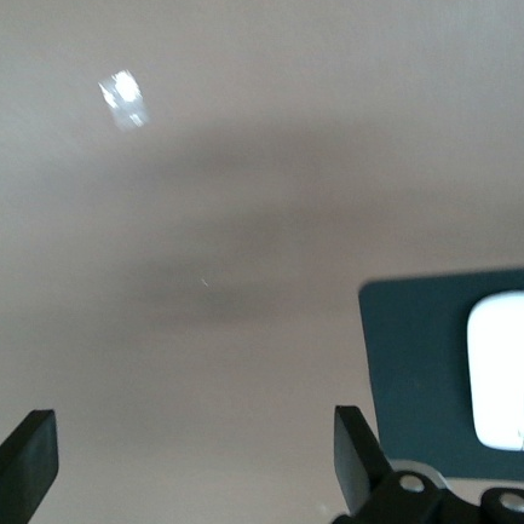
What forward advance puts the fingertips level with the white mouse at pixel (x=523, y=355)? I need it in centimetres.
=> Around 12.0 cm forward.
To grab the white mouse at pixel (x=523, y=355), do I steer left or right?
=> I'd say right.
